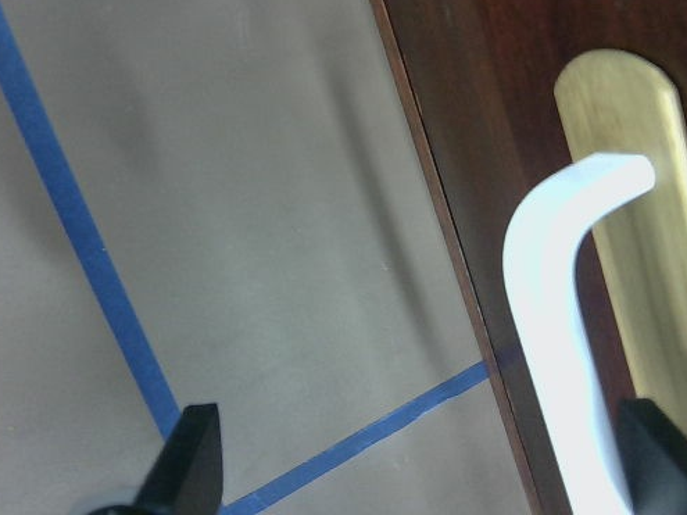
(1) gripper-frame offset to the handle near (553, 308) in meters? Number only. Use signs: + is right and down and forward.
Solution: (0.029, -0.033, -0.018)
